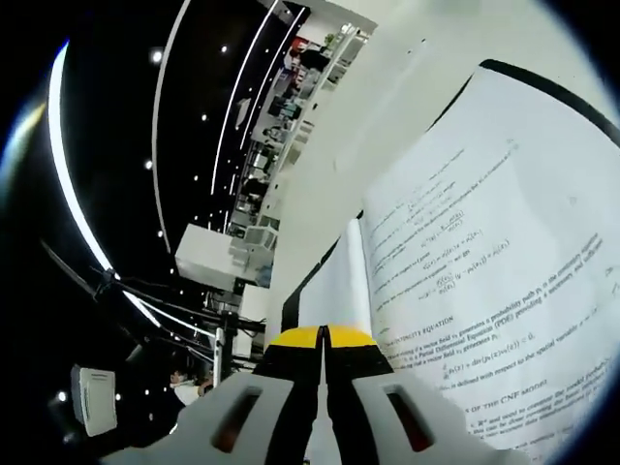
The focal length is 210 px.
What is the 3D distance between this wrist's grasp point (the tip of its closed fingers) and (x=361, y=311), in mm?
35

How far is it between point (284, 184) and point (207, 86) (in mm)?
2733

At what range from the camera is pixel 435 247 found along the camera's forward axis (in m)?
0.099

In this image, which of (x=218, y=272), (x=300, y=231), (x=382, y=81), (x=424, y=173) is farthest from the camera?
(x=218, y=272)

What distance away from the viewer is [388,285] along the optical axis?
124mm

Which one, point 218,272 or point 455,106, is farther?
point 218,272

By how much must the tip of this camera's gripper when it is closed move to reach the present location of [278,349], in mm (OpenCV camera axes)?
(-21, -14, -49)

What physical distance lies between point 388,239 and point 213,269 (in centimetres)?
430.1

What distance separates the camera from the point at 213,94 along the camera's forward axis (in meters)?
2.968

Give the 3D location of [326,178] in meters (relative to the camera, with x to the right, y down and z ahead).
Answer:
(0.017, -0.110, 0.376)

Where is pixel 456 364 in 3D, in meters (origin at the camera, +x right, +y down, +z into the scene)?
(0.061, 0.057, 0.062)

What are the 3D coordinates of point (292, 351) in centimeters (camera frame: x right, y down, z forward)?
(-1.1, 4.8, 7.6)

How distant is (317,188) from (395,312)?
351 millimetres

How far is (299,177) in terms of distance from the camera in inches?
27.28

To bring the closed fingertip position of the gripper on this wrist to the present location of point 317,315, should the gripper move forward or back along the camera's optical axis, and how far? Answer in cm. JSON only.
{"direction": "forward", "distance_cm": 11.0}

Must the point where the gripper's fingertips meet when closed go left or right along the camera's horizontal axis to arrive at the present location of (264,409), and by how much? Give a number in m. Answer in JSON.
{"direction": "left", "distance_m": 0.019}

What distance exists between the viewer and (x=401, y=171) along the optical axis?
0.145 metres

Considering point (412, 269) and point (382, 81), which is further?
point (382, 81)

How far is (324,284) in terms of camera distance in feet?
0.797

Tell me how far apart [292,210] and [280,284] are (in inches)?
9.78

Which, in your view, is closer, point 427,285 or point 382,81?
point 427,285

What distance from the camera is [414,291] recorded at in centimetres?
10.3

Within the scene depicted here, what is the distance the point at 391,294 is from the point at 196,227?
198.54 inches

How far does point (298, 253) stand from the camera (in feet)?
1.344

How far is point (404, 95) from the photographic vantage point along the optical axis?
18.6cm

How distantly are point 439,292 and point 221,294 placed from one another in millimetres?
5354

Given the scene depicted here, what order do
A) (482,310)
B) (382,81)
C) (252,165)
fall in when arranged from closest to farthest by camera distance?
(482,310) < (382,81) < (252,165)
